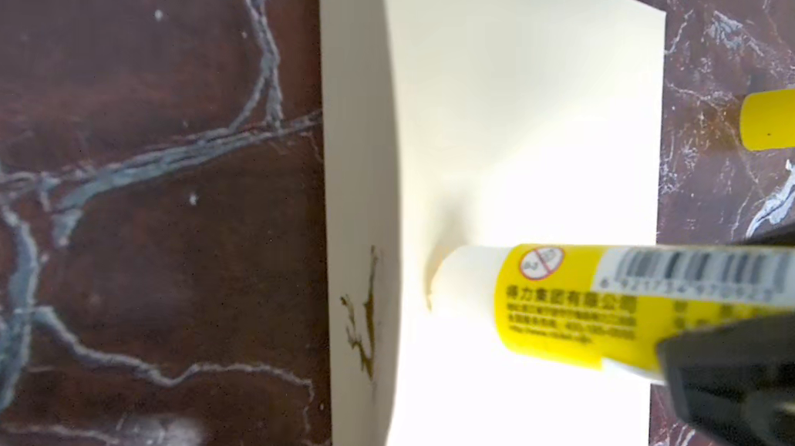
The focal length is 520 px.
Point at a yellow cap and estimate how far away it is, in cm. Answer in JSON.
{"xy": [781, 114], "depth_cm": 23.4}
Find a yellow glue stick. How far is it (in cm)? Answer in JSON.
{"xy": [576, 303], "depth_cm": 10.3}
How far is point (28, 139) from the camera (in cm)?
8.9
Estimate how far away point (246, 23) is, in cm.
10.9
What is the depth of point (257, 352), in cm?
11.4
